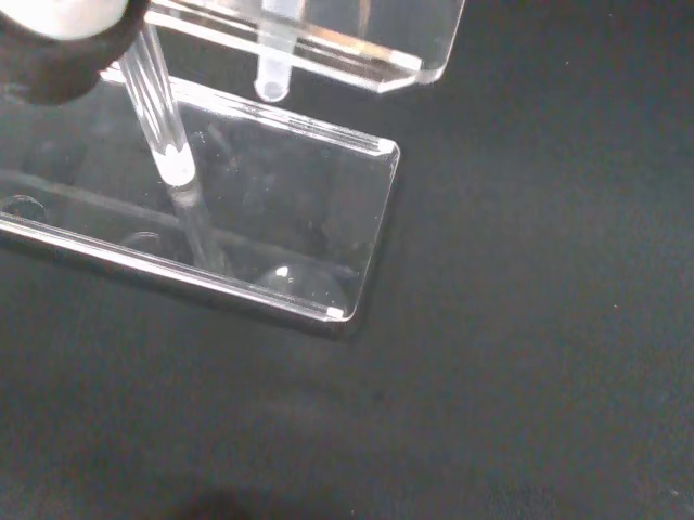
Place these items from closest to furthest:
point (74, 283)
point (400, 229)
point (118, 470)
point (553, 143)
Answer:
point (118, 470) < point (74, 283) < point (400, 229) < point (553, 143)

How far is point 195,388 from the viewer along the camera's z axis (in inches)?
11.27

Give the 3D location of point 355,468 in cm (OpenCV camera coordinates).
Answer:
(0.2, 8.8, 28.2)

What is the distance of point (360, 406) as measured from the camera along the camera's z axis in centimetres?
29.0

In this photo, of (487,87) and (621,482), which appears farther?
(487,87)

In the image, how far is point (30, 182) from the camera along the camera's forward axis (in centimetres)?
31.0

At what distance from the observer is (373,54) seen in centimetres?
14.3

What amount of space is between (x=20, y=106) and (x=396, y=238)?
19.2cm

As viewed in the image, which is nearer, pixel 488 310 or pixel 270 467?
pixel 270 467

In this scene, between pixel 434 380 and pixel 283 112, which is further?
pixel 283 112

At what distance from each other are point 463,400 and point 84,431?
0.162m

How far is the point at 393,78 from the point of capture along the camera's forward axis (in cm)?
14.4

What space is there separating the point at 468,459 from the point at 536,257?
10.2 centimetres

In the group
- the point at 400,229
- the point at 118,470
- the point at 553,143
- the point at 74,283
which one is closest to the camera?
the point at 118,470

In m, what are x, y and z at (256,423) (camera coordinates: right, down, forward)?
(-0.040, 0.069, 0.284)

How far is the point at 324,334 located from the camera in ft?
0.982

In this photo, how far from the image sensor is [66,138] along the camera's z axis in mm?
318

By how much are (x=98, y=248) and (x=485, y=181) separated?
0.616 feet

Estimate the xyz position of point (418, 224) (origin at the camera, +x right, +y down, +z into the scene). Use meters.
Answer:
(0.033, -0.018, 0.322)

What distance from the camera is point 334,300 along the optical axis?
304 mm

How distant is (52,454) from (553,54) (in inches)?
12.35

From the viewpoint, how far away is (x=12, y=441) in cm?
27.3

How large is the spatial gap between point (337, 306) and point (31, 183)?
0.501 ft
